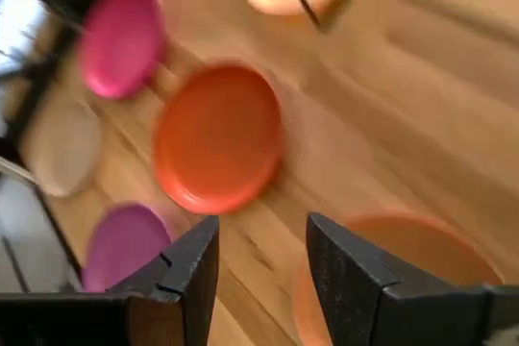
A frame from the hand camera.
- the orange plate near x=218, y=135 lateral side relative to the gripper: left
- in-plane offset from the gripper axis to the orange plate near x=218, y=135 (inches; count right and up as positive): (-1.3, -1.8)
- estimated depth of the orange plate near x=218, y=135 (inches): 16.5
